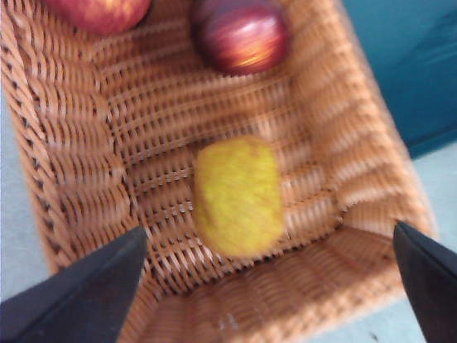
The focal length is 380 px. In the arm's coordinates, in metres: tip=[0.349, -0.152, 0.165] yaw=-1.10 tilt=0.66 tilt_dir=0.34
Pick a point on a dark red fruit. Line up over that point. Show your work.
Dark red fruit: at (240, 32)
Going straight down, the gripper lands at: (257, 244)
Gap right in the image ≈ -0.012 m
Gap up in the image ≈ 0.123 m
Image right, in the arm's axes = (cos(yaw), sin(yaw)) = (cos(-1.10), sin(-1.10)) = (0.454, -0.891)
Image up, in the arm's axes = (-sin(yaw), cos(yaw)) = (0.891, 0.454)
Move = gap right × image right + gap up × image up = -0.012 × (0.454, -0.891) + 0.123 × (0.891, 0.454) = (0.104, 0.067) m
Target = tip + move = (0.349, -0.152) + (0.104, 0.067) = (0.453, -0.085) m
Length of the move = √(0.104² + 0.067²) = 0.124 m
Already lined up (within 0.02 m)? 0.124 ≥ 0.02, so no
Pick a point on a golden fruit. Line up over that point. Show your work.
Golden fruit: at (238, 195)
Going straight down, the gripper lands at: (257, 244)
Gap right in the image ≈ -0.011 m
Gap up in the image ≈ 0.025 m
Image right, in the arm's axes = (cos(yaw), sin(yaw)) = (cos(-1.10), sin(-1.10)) = (0.454, -0.891)
Image up, in the arm's axes = (-sin(yaw), cos(yaw)) = (0.891, 0.454)
Move = gap right × image right + gap up × image up = -0.011 × (0.454, -0.891) + 0.025 × (0.891, 0.454) = (0.017, 0.021) m
Target = tip + move = (0.349, -0.152) + (0.017, 0.021) = (0.366, -0.131) m
Length of the move = √(0.017² + 0.021²) = 0.027 m
Already lined up (within 0.02 m)? 0.027 ≥ 0.02, so no
